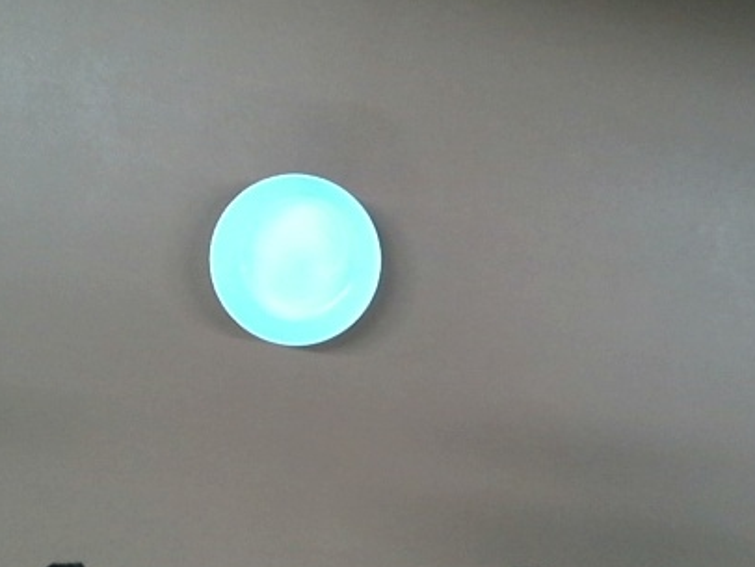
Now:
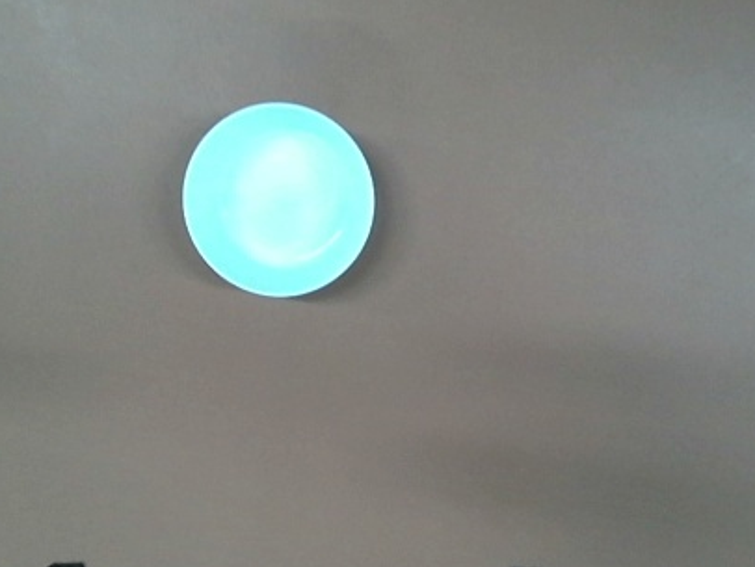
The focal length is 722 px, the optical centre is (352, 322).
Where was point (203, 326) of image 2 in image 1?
[220, 373]
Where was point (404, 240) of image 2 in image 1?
[406, 298]
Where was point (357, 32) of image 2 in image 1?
[368, 114]
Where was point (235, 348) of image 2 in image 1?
[248, 394]
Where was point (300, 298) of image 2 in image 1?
[310, 348]
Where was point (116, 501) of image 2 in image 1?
[129, 538]
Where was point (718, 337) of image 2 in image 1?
[691, 391]
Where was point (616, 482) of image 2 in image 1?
[600, 526]
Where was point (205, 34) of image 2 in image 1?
[233, 112]
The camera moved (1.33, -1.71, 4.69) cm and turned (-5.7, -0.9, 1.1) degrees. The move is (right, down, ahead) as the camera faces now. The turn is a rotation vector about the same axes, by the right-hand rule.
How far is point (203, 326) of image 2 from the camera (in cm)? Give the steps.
Same point in image 1: (220, 373)
Lens distortion: small
Without the rotation = (220, 373) rotated by (5.7, 0.9, -1.1) degrees = (232, 303)
Disparity in x = 232 - 203 = 29 px
Pixels from centre = 232 - 352 = -120 px
Depth = (focal length * move right - pixels from centre * move ahead) / disparity = (722 * 1.33 - (-120) * 4.69) / 29 = (960.26 - (-562.8)) / 29 = 1523.06 / 29 = 52.5 cm
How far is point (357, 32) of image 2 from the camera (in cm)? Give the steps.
Same point in image 1: (368, 114)
Lens distortion: small
Without the rotation = (368, 114) rotated by (5.7, 0.9, -1.1) degrees = (375, 33)
Disparity in x = 375 - 357 = 18 px
Pixels from centre = 375 - 352 = 23 px
Depth = (focal length * move right - pixels from centre * move ahead) / disparity = (722 * 1.33 - 23 * 4.69) / 18 = (960.26 - 107.87) / 18 = 852.39 / 18 = 47.4 cm
